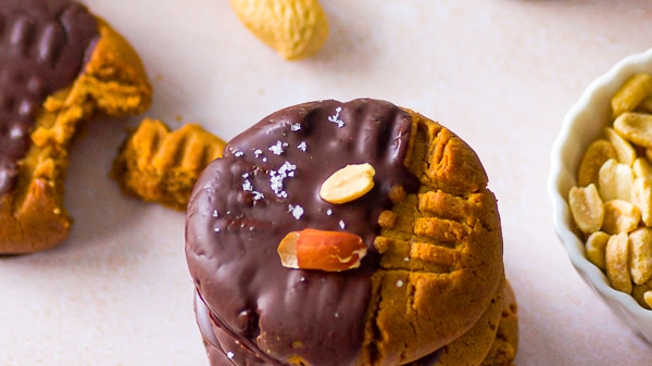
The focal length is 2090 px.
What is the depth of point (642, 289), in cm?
43.6
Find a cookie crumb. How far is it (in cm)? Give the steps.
Position in the image: (164, 162)
Edge pixels: (114, 179), (223, 140)
Size in the image = √((223 - 114)² + (179 - 140)²) = 116 px
Actual size ≈ 2.6 cm
Depth = focal length · actual size / size in the image = 2090 · 2.6 / 116 = 46.8 cm
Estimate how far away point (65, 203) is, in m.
0.47
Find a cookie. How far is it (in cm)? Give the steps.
Position in the image: (389, 222)
Edge pixels: (186, 232), (499, 242)
Size in the image = √((499 - 186)² + (242 - 232)²) = 313 px
Actual size ≈ 5.9 cm
Depth = focal length · actual size / size in the image = 2090 · 5.9 / 313 = 39.4 cm
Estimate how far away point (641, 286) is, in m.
0.44
